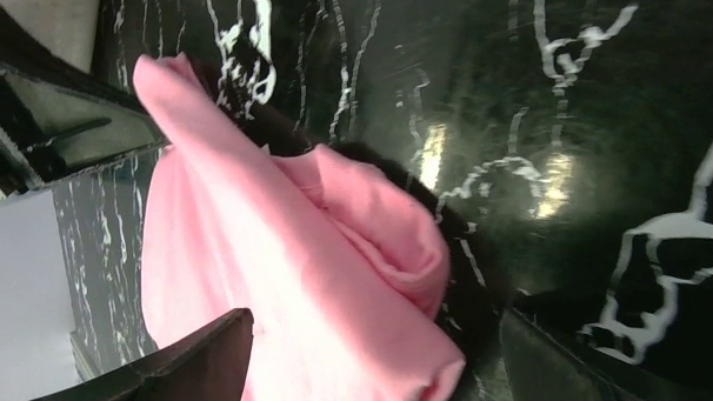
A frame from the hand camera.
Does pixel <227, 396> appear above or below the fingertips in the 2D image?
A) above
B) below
B) below
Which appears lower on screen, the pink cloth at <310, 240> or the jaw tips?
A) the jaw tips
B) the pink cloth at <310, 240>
A) the jaw tips
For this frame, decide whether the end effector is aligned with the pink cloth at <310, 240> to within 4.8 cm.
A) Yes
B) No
A) Yes
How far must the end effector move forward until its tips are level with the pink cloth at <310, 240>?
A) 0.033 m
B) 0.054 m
A) 0.033 m
